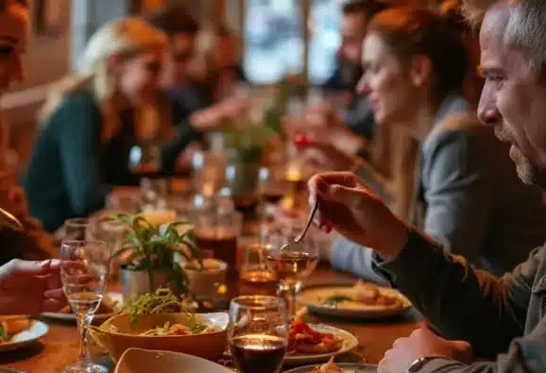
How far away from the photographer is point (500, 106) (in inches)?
68.7

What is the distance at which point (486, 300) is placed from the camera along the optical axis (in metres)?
2.15

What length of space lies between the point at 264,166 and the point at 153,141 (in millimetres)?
1436

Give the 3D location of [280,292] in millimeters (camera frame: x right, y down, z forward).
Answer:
(13, 199, 2259)

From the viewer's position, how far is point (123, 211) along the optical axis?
3.10 m

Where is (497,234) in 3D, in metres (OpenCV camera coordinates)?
(0.56, 0.12, 3.04)

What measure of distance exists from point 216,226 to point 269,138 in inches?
87.6

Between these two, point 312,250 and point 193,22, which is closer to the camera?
point 312,250

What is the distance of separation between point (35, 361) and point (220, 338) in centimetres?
37

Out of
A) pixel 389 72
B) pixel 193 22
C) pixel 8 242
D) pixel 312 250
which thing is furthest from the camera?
pixel 193 22

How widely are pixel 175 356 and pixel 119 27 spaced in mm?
3490

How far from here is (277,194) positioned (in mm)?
4294

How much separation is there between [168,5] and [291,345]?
413 inches

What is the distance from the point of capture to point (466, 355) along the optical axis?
6.07 ft

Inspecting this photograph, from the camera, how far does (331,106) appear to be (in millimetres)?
6148

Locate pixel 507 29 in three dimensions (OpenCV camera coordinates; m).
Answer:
(0.33, -0.22, 1.70)

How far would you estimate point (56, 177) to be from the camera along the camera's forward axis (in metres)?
4.70

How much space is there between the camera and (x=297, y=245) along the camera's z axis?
2310mm

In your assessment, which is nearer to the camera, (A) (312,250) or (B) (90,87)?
(A) (312,250)

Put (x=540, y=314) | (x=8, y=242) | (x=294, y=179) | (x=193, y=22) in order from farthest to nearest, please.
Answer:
(x=193, y=22)
(x=294, y=179)
(x=8, y=242)
(x=540, y=314)

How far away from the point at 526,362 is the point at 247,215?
2624mm

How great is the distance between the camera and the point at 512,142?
5.84 feet

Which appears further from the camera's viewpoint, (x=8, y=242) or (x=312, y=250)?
(x=8, y=242)
